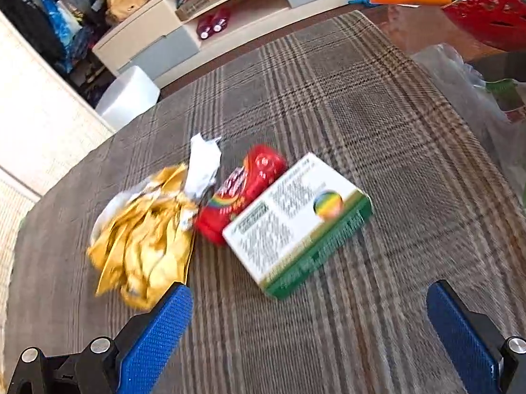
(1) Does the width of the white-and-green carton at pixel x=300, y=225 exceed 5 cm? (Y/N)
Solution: Y
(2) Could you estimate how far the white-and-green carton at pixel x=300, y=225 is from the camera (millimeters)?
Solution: 200 mm
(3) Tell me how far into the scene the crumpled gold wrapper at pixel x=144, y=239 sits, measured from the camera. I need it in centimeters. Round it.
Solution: 21 cm
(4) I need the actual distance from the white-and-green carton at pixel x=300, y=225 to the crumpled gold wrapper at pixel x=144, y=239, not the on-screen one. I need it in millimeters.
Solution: 129 mm
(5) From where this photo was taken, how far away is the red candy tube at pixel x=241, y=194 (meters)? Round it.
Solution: 0.24 m
